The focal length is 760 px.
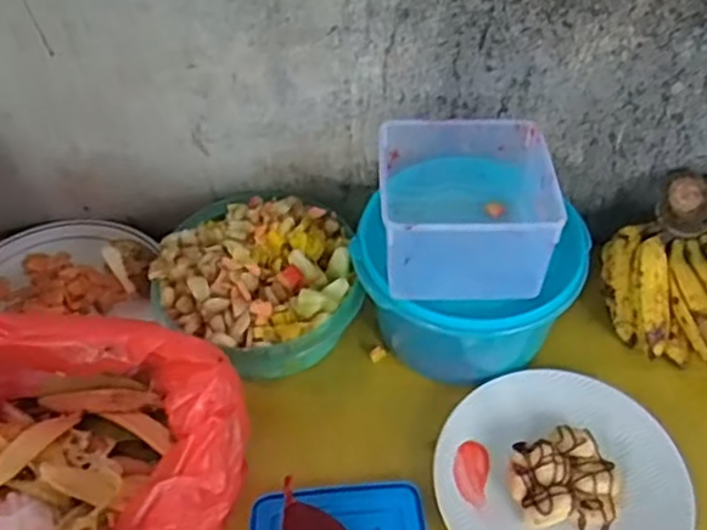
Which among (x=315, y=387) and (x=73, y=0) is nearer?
(x=73, y=0)

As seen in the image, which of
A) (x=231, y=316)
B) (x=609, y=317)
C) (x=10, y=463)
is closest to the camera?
(x=10, y=463)

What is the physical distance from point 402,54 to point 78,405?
0.408 metres

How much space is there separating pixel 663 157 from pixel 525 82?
18.1 cm

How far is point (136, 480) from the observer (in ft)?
1.952

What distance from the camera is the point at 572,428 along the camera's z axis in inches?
25.20

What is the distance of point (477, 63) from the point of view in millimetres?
654

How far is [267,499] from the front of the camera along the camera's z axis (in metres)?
0.624

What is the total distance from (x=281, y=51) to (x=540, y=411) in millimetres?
384

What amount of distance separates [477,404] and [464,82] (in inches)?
11.28

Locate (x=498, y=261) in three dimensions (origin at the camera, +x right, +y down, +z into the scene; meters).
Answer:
(0.113, -0.002, 0.586)

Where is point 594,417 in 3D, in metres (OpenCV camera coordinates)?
(0.210, 0.133, 0.655)

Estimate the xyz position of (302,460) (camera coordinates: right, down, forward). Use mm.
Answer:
(-43, 166, 647)

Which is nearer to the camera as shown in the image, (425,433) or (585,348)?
(425,433)

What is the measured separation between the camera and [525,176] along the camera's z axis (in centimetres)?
67.5

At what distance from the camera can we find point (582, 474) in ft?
2.016

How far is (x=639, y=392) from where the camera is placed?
0.717m

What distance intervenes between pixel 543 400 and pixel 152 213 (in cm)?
43.6

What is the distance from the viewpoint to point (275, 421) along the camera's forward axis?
66.6cm

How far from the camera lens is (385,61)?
651 mm

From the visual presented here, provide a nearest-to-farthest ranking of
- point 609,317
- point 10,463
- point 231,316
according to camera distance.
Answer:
1. point 10,463
2. point 231,316
3. point 609,317

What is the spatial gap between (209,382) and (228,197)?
0.926 feet

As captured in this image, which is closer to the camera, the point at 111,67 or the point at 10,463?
the point at 10,463
